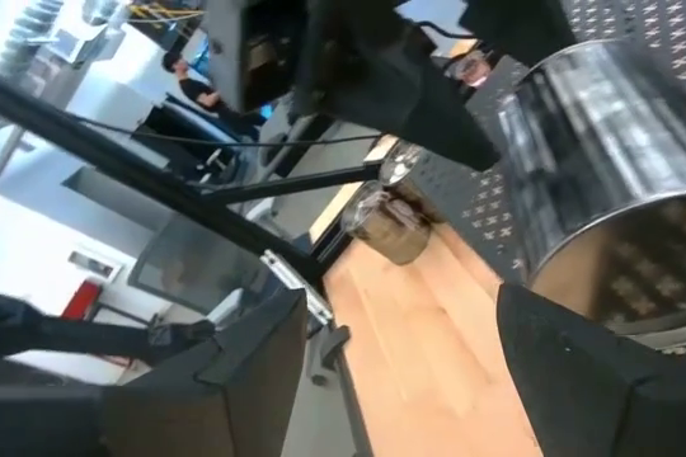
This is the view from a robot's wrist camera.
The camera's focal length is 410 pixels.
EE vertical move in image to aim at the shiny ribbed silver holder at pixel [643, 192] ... Up.
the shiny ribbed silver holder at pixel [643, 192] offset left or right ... Right: 5.9 centimetres.
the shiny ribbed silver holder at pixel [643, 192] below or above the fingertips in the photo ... Above.
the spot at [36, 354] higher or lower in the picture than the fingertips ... Lower.
